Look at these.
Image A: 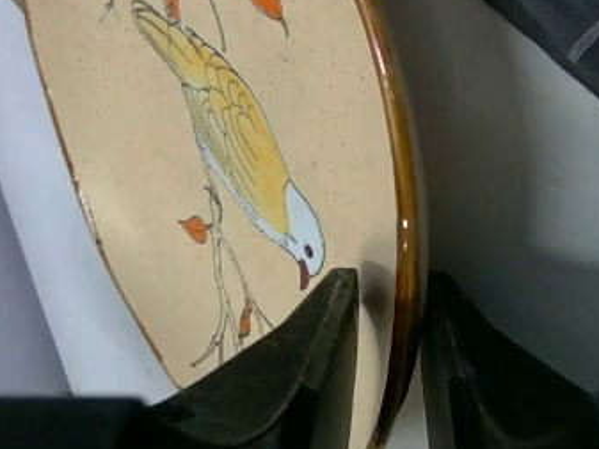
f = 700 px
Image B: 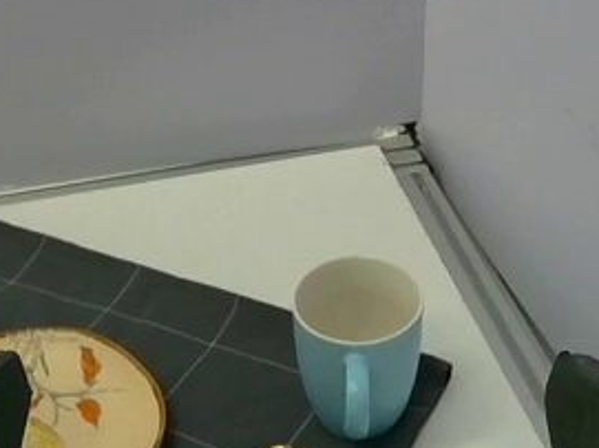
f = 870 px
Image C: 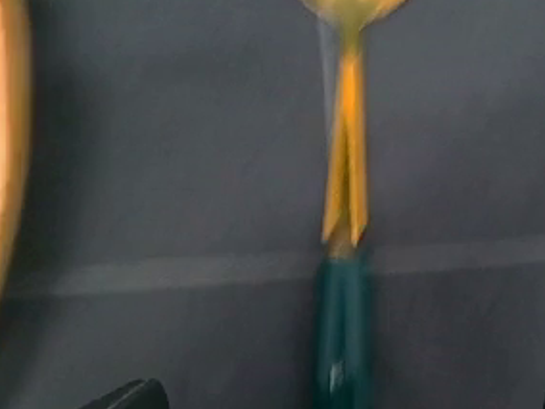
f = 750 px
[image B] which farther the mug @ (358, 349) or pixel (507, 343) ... Pixel (507, 343)
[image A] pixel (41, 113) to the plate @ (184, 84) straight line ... 22.0 cm
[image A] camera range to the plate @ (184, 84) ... 20.2 cm
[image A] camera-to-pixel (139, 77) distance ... 22.6 cm
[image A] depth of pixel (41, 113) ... 39.4 cm
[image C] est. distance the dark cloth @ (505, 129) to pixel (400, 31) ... 3.3 cm
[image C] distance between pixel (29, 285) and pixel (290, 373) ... 5.7 cm
